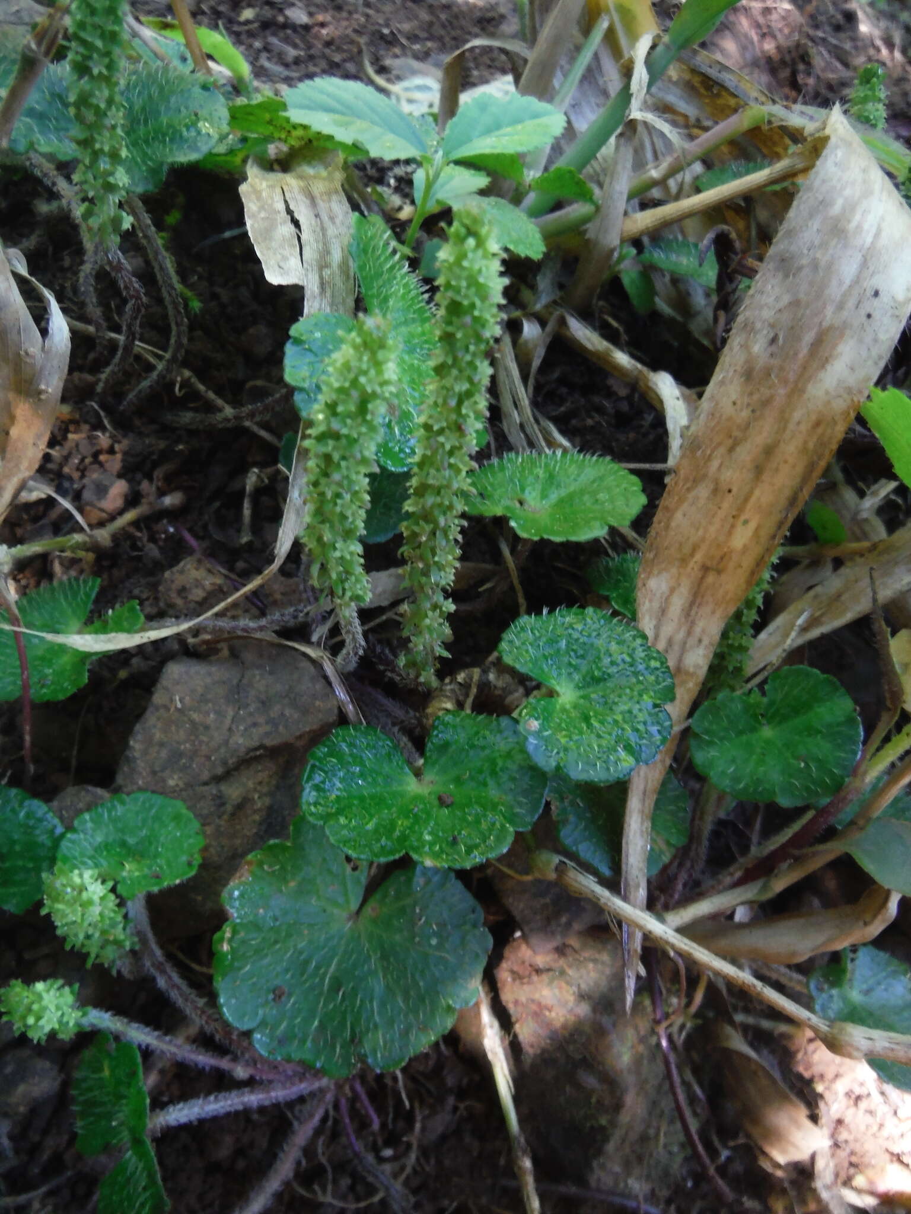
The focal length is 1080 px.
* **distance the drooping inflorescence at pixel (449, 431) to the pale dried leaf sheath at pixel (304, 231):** 73 millimetres
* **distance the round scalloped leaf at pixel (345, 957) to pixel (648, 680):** 68 millimetres
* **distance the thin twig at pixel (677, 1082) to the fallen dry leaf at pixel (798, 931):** 37 millimetres
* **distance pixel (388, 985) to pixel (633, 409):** 141 millimetres
